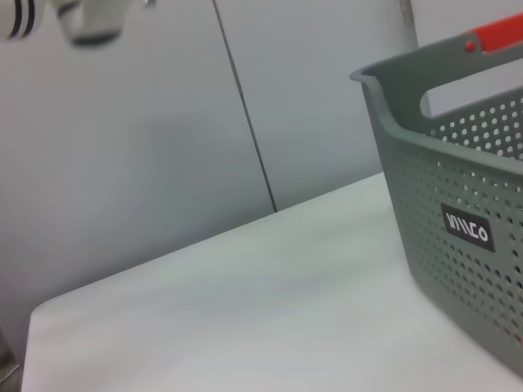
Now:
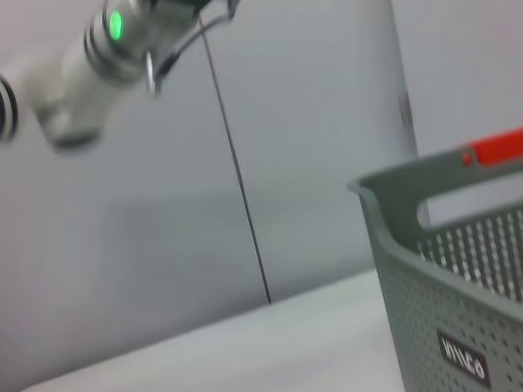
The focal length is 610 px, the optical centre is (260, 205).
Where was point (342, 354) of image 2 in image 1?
[349, 250]
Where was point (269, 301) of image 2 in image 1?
[275, 211]
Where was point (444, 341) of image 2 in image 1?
[448, 215]
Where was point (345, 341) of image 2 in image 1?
[352, 239]
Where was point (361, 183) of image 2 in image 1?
[364, 72]
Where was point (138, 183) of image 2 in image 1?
[139, 97]
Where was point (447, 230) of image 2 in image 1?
[451, 119]
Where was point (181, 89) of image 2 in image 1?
out of view
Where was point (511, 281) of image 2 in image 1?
hidden
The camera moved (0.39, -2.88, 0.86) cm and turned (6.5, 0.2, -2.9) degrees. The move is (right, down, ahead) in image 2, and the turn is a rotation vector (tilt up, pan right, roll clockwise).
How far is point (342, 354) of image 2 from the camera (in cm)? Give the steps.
Match in image 1: (349, 250)
Lens distortion: small
Without the rotation = (349, 250) rotated by (-6.5, -0.2, 2.9) degrees = (344, 325)
Disparity in y = 325 − 354 = -29 px
Pixels from centre = 325 − 205 = 120 px
Depth = (focal length × move down − pixels from centre × move ahead) / disparity = (610 × (-2.88) − 120 × 0.86) / (-29) = (-1756.8 − 103.2) / (-29) = -1860 / (-29) = 64.1 cm
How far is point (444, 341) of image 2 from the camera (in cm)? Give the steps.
Match in image 1: (448, 215)
Lens distortion: small
Without the rotation = (448, 215) rotated by (-6.5, -0.2, 2.9) degrees = (445, 294)
Disparity in y = 294 − 341 = -47 px
Pixels from centre = 294 − 205 = 89 px
Depth = (focal length × move down − pixels from centre × move ahead) / disparity = (610 × (-2.88) − 89 × 0.86) / (-47) = (-1756.8 − 76.54) / (-47) = -1833.34 / (-47) = 39.0 cm
